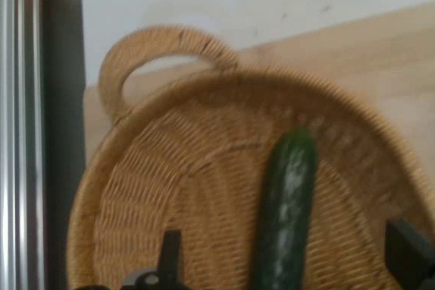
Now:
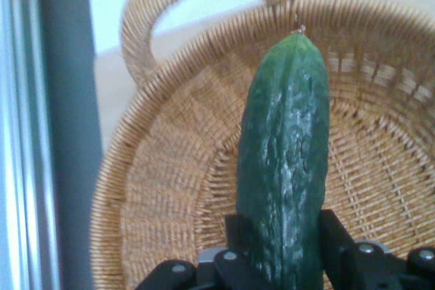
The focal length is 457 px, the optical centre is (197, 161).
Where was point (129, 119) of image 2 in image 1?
[104, 149]
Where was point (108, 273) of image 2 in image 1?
[81, 273]
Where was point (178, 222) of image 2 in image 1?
[146, 233]
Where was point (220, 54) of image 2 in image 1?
[182, 100]
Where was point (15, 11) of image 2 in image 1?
[18, 40]
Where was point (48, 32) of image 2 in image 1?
[46, 59]
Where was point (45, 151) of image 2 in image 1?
[38, 164]
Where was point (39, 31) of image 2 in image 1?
[38, 58]
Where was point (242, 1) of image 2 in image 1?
hidden
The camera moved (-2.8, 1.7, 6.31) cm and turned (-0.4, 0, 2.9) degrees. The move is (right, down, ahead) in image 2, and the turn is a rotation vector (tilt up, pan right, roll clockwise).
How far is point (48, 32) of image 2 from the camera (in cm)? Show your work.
Same point in image 1: (46, 59)
Lens distortion: small
With the camera's turn undone = (46, 59) rotated by (0.4, 0, -2.9) degrees = (41, 63)
Shift in y = 63 - 32 = 31 px
Pixels from centre = 63 - 161 = -98 px
Depth = (focal length × move down - pixels from centre × move ahead) / shift = (457 × 1.7 - (-98) × 6.31) / 31 = (776.9 - (-618.38)) / 31 = 1395.28 / 31 = 45.0 cm
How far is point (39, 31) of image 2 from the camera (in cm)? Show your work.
Same point in image 1: (38, 58)
Lens distortion: small
With the camera's turn undone = (38, 58) rotated by (0.4, 0, -2.9) degrees = (33, 63)
Shift in y = 63 - 31 = 32 px
Pixels from centre = 63 - 161 = -98 px
Depth = (focal length × move down - pixels from centre × move ahead) / shift = (457 × 1.7 - (-98) × 6.31) / 32 = (776.9 - (-618.38)) / 32 = 1395.28 / 32 = 43.6 cm
